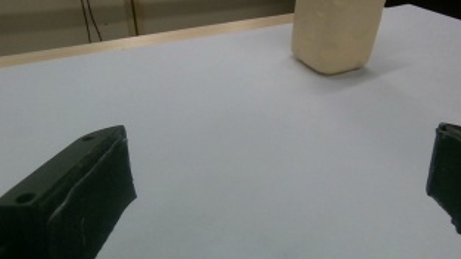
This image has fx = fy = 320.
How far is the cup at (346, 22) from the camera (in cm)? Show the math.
True span ≈ 9.6 cm
Edges: (295, 16), (378, 27)
Span in the image = √((378 - 295)² + (27 - 16)²) = 84 px
Depth = focal length · true span / span in the image = 320 · 9.6 / 84 = 36.6 cm
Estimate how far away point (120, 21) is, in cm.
144.7
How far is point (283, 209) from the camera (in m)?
0.219
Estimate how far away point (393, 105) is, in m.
0.337
